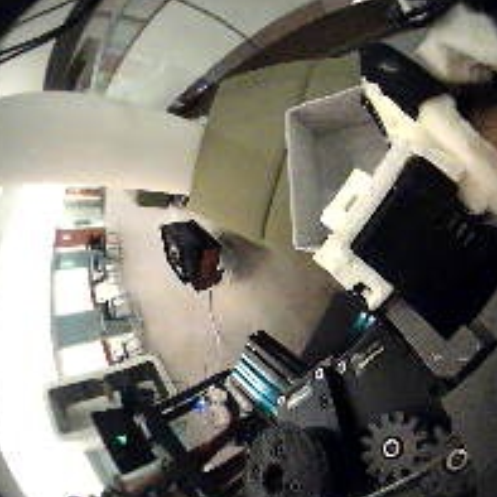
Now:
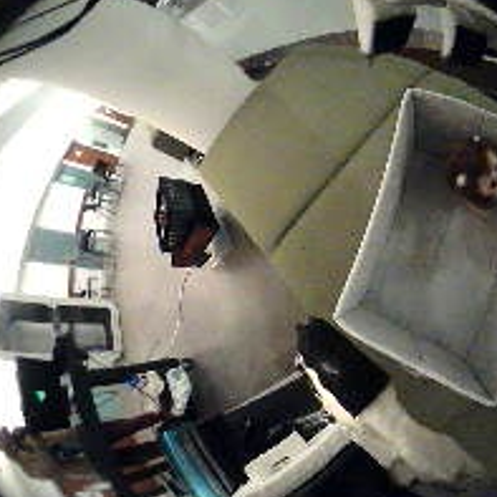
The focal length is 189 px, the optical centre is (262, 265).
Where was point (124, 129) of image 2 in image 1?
[98, 201]
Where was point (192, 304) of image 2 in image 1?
[224, 318]
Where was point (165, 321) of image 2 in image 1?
[206, 347]
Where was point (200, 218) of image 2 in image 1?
[203, 244]
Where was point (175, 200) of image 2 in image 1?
[179, 238]
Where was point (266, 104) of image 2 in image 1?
[216, 143]
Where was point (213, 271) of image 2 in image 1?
[230, 282]
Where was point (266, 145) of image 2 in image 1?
[229, 171]
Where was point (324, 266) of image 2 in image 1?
hidden
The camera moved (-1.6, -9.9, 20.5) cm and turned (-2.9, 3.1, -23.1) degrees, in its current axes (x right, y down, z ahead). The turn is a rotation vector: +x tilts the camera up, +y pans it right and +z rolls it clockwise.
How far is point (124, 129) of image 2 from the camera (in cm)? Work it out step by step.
In image 1: (98, 201)
Lens distortion: too large to triangulate
Depth ≈ 439.8 cm
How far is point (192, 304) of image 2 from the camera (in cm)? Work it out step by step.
In image 1: (224, 318)
Lens distortion: small
Corrected for the turn = (224, 318) rotated by (2.9, -3.1, 23.1) degrees = (198, 288)
Shift in y = 288 - 304 = -16 px
Pixels from centre = 288 - 265 = 23 px
Depth = (focal length · move down - pixels from centre · move ahead) / shift = (189 · (-9.9) - 23 · 20.5) / (-16) = (-1871.1 - 471.5) / (-16) = -2342.6 / (-16) = 146.4 cm
